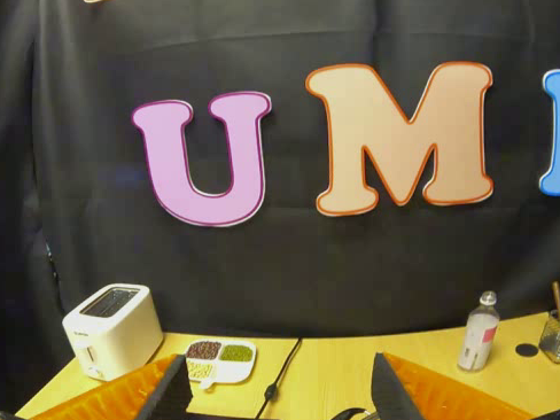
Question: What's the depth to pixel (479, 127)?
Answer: ~57.5 cm

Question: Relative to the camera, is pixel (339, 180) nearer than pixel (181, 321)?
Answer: yep

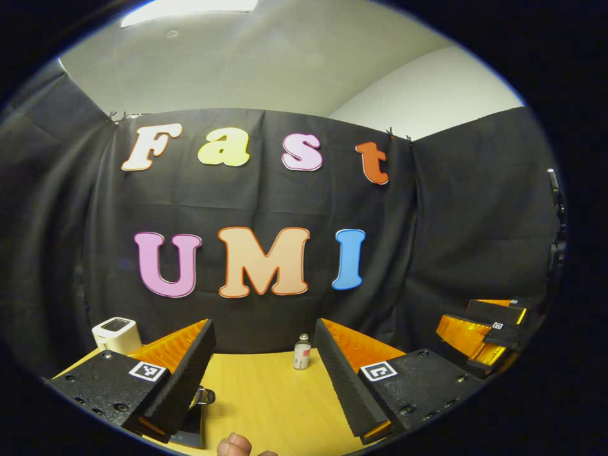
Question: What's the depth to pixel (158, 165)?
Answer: ~64.4 cm

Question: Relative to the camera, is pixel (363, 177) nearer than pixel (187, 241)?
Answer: nope

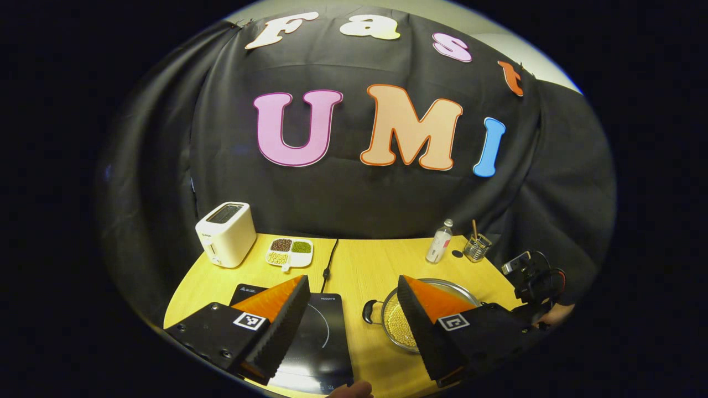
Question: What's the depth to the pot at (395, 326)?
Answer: ~27.2 cm

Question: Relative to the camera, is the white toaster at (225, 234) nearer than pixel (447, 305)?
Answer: nope

